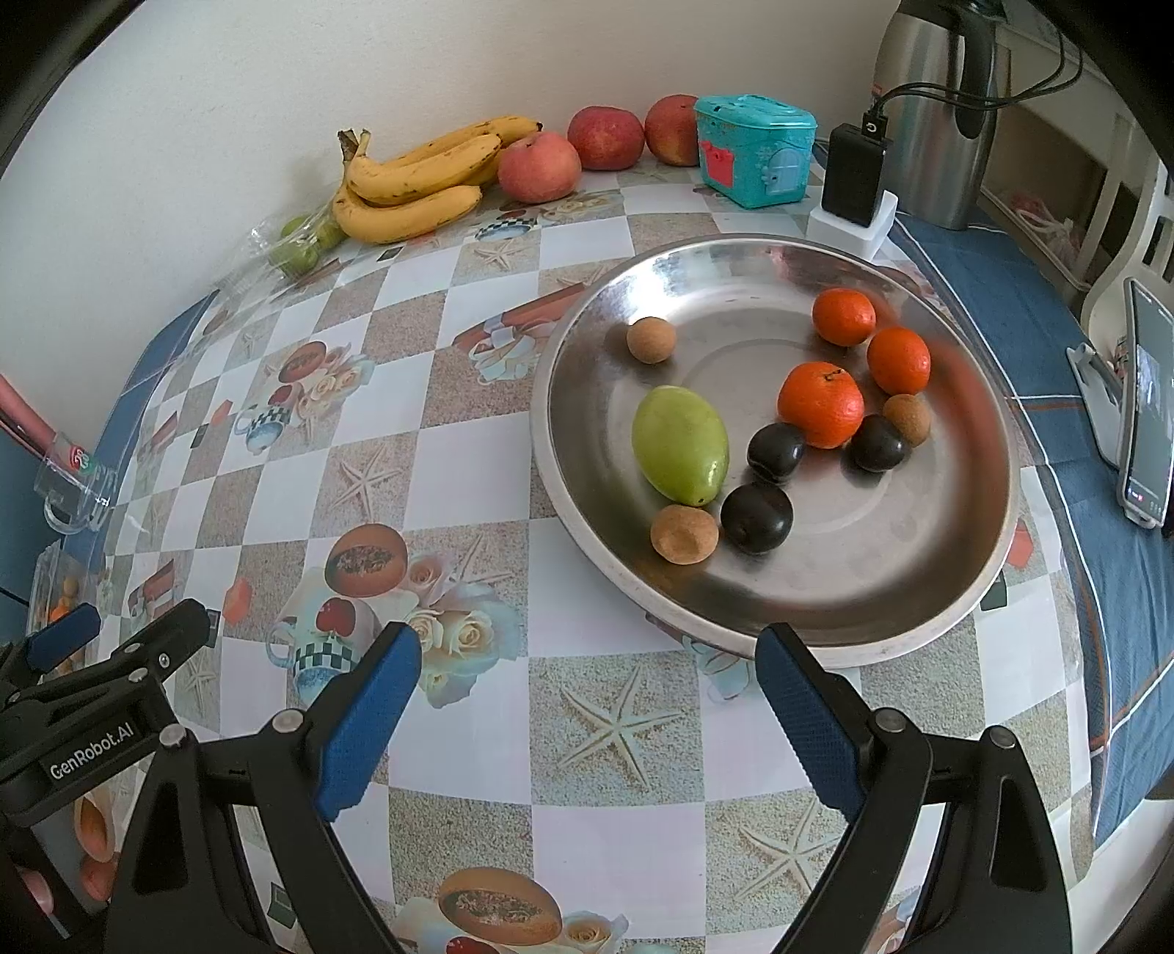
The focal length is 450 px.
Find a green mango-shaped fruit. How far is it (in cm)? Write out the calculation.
Pixel: (679, 432)
Edge pixels: (632, 445), (728, 445)
Size in the image = 728 - 632 = 96 px
Actual size ≈ 3.8 cm
Distance = focal length * actual size / size in the image = 450 * 3.8 / 96 = 17.8 cm
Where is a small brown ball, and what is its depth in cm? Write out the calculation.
Pixel: (682, 531)
Edge pixels: (651, 528), (717, 542)
Size in the image = sqrt((717 - 651)^2 + (542 - 528)^2) = 67 px
Actual size ≈ 2.6 cm
Distance = focal length * actual size / size in the image = 450 * 2.6 / 67 = 17.5 cm
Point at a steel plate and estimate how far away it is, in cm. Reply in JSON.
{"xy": [882, 561], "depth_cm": 16.3}
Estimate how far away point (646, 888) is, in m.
0.125
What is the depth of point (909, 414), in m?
0.168
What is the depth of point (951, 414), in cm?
17.4
